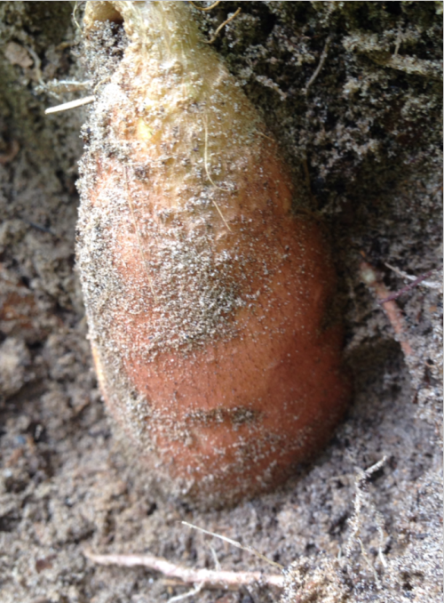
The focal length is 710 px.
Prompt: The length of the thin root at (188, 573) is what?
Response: 4.5 cm

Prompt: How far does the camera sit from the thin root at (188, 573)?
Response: 15.9 cm

